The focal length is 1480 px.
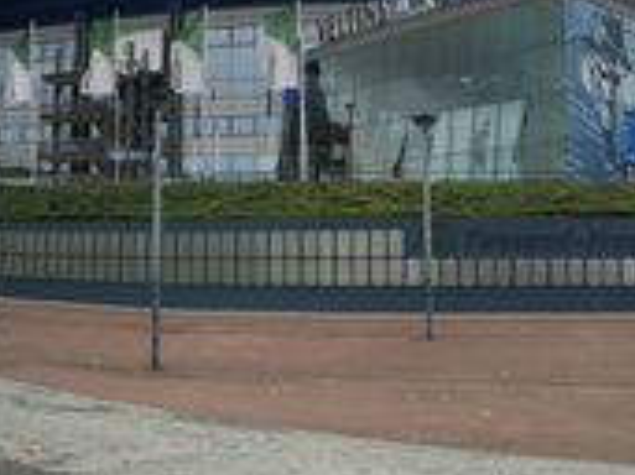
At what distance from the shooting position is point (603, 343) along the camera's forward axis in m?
36.8

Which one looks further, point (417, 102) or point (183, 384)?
point (417, 102)

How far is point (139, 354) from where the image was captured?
34.3 metres

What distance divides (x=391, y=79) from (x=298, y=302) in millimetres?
21741

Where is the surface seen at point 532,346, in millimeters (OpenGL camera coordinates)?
(5340, -2709, -36275)

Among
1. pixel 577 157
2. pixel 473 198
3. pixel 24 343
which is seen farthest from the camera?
pixel 577 157

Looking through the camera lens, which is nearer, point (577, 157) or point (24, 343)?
point (24, 343)

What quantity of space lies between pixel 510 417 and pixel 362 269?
106ft

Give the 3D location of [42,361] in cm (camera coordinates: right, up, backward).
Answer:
(-563, -257, -3110)

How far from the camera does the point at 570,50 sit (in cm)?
6251

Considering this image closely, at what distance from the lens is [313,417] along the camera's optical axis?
64.9ft

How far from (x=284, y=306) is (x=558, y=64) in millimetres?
17929

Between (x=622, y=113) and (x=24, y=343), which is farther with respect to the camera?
(x=622, y=113)

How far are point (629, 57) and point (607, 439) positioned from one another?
51.8 meters

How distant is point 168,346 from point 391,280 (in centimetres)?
1567

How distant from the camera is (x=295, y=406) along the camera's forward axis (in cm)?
2154

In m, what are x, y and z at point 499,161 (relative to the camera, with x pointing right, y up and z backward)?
(7.97, 3.33, -64.27)

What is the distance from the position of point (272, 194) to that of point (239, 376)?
26348 millimetres

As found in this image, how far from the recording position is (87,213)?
191 feet

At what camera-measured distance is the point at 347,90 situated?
250 ft

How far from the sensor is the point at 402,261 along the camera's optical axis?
170ft

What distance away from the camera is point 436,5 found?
6955 centimetres

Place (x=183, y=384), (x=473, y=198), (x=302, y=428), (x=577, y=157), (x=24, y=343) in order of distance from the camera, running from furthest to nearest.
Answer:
(x=577, y=157)
(x=473, y=198)
(x=24, y=343)
(x=183, y=384)
(x=302, y=428)
